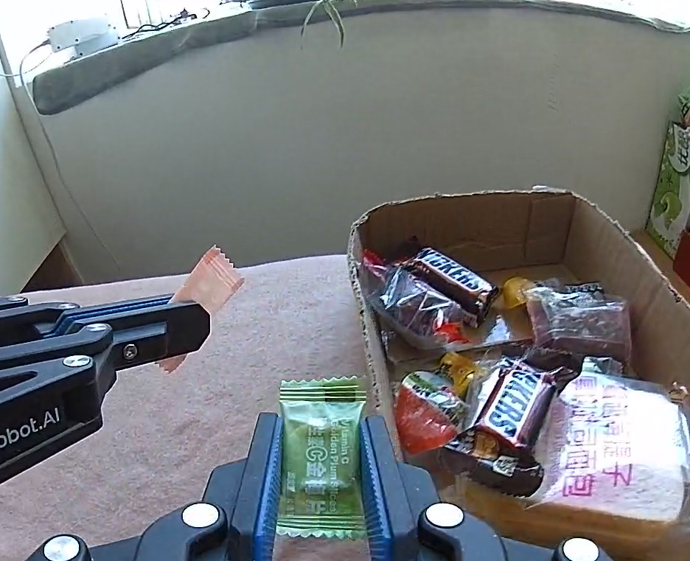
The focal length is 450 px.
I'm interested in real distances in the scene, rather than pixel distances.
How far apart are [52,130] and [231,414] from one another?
70.3 centimetres

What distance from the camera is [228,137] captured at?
0.696 m

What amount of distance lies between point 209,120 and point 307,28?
0.213 metres

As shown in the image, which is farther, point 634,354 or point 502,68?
point 502,68

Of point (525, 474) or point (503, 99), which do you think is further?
point (503, 99)

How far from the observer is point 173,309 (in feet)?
0.473

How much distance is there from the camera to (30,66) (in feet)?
2.011

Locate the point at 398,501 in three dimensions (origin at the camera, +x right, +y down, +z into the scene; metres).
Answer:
(0.011, 0.042, 0.079)

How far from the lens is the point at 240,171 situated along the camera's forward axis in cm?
73.1

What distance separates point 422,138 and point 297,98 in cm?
20.8

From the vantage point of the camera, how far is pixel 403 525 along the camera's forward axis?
0.235 ft

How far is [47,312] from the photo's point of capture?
0.135m

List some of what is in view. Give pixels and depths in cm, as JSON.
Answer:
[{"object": "green candy packet", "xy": [318, 461], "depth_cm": 11.1}, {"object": "pink bread pack", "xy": [622, 461], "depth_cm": 14.5}, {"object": "green carton", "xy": [681, 172], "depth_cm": 65.5}]

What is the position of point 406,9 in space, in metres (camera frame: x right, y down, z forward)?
(0.097, -0.403, 0.587)

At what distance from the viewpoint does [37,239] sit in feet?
2.320

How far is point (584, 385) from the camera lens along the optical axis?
0.193 m

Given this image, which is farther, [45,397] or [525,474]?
[525,474]

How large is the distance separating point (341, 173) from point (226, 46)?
280mm
